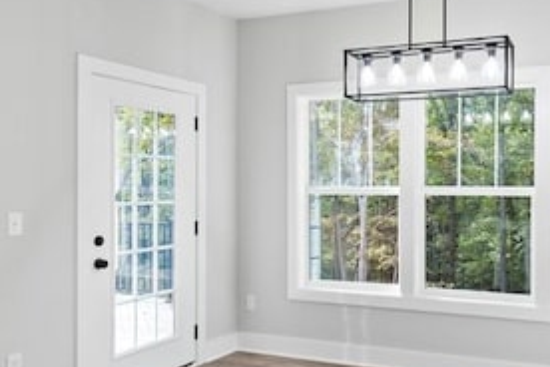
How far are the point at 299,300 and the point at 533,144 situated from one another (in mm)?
2160

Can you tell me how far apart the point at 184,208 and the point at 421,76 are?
7.54 feet

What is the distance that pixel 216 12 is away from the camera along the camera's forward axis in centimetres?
518

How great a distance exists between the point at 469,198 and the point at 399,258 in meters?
0.68

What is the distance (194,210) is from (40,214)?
1328 mm

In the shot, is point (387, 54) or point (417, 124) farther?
point (417, 124)

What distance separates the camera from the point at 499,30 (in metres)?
4.17

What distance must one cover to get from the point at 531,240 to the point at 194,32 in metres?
2.89

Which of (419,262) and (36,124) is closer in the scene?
(36,124)

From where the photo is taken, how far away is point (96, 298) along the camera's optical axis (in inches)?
165

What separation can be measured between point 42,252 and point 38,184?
38 centimetres

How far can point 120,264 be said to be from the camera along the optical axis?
441 centimetres

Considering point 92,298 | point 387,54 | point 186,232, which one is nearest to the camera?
point 387,54

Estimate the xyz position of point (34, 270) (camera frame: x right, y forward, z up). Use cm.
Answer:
(-128, 382, -47)

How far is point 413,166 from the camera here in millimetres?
4576

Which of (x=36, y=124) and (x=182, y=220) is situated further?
(x=182, y=220)

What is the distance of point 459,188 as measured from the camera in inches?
174

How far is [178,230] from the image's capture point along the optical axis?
16.0 feet

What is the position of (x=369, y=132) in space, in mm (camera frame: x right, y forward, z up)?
(744, 4902, 395)

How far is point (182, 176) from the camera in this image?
16.0 ft

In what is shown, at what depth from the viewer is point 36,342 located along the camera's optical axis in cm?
383

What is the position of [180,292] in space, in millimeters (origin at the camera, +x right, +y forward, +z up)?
(-655, 4881, -789)

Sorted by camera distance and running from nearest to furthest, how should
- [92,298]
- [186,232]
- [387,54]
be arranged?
[387,54], [92,298], [186,232]
